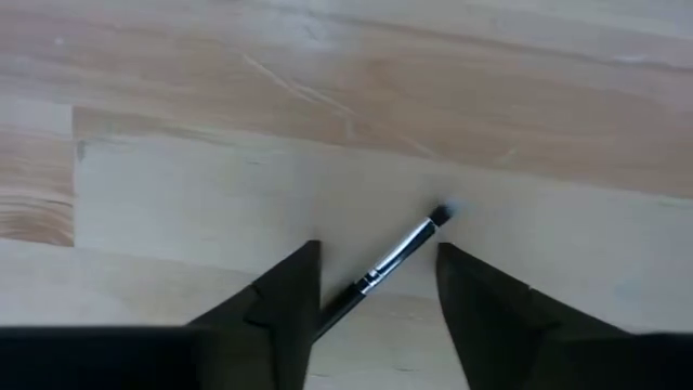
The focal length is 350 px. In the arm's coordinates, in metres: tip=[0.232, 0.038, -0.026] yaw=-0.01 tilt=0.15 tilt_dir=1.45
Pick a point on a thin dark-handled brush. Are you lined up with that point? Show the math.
Thin dark-handled brush: pixel (403, 249)
Where the gripper would land: (381, 257)
Gap right in the picture ≈ 0.006 m
Gap up in the picture ≈ 0.004 m
Picture right, in the arm's axes = (cos(yaw), sin(yaw)) = (cos(-0.01), sin(-0.01)) = (1.000, -0.010)
Picture up, in the arm's axes = (-sin(yaw), cos(yaw)) = (0.010, 1.000)
Move = gap right · picture right + gap up · picture up = 0.006 · (1.000, -0.010) + 0.004 · (0.010, 1.000) = (0.006, 0.004) m
Goal = tip + move = (0.232, 0.038) + (0.006, 0.004) = (0.238, 0.042) m
Length of the move = √(0.006² + 0.004²) = 0.007 m
Lined up (within 0.02 m)? 0.007 < 0.02, so yes
